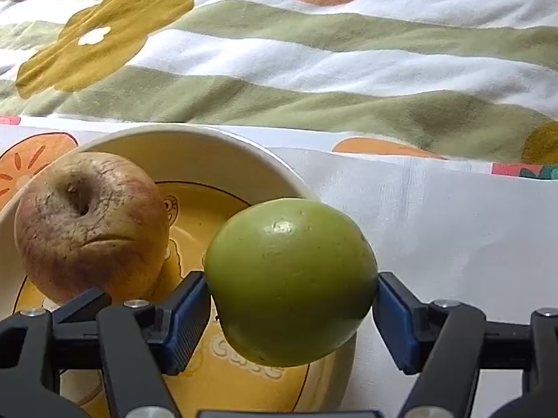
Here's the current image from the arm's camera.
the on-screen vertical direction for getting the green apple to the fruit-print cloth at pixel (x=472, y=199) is up
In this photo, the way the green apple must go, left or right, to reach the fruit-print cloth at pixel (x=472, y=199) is right.
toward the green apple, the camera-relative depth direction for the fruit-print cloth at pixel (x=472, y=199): closer
